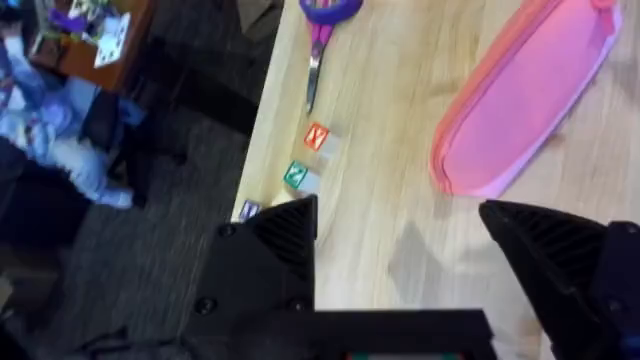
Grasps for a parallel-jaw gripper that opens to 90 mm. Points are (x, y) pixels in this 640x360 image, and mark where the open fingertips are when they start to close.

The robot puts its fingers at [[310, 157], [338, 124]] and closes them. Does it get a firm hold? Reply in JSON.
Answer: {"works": true}

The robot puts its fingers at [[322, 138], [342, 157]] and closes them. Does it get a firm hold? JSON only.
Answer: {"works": false, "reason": "finger_hits_object"}

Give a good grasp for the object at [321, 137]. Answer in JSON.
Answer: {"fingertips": [[306, 153], [345, 127]]}

